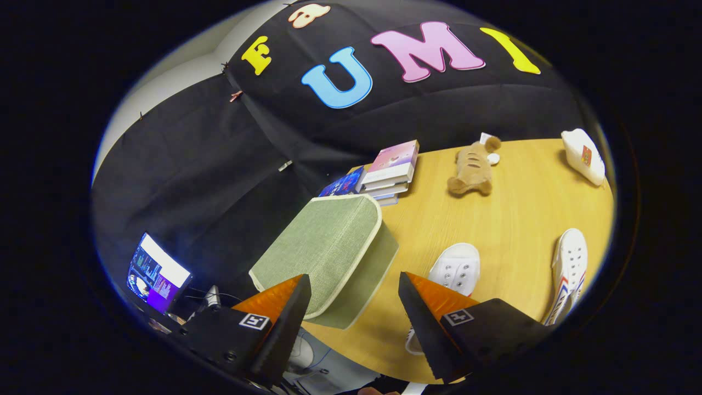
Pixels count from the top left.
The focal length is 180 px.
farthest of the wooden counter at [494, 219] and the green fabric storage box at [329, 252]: The wooden counter
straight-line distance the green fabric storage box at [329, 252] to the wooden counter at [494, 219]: 344 mm
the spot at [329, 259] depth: 255 mm
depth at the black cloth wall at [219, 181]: 795 mm
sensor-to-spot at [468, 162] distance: 403 mm
